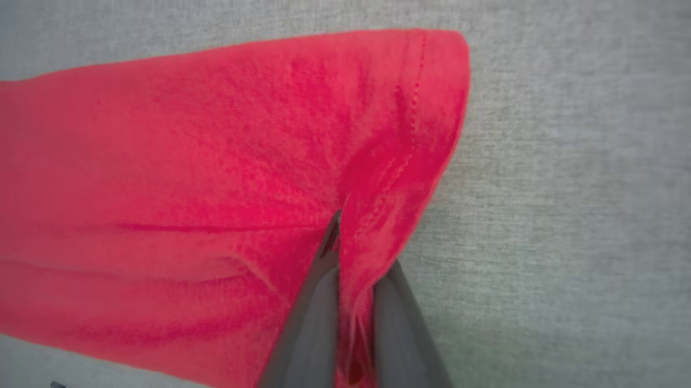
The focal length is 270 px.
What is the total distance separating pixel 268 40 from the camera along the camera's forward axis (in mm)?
99

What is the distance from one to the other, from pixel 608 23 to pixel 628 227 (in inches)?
2.67

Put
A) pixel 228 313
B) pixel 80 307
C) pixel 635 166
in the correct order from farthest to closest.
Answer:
pixel 80 307, pixel 228 313, pixel 635 166

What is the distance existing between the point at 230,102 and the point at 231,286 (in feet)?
0.25

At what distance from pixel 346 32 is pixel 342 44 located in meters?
0.01

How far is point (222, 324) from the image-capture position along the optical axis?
0.11 meters

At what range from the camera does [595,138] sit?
0.08 metres

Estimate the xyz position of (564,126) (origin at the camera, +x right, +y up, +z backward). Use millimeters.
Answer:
(73, 22, -85)

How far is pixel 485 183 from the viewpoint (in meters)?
0.09

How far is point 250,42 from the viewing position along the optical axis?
10.7 cm

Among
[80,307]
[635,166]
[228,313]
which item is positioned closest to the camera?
[635,166]

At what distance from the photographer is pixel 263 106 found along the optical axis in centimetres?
9.8

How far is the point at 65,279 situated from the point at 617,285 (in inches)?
9.72

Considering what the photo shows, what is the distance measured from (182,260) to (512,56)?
14.8 cm

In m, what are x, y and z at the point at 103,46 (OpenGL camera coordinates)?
(-0.117, 0.072, -0.123)

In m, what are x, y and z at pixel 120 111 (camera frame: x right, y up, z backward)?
(-0.097, 0.035, -0.112)

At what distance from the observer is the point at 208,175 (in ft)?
0.35

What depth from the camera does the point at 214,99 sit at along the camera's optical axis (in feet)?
0.34

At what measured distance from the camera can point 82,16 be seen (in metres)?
0.13

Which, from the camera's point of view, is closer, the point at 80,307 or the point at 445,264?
the point at 445,264

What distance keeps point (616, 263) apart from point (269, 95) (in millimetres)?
132

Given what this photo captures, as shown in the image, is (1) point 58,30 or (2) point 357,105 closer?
(2) point 357,105
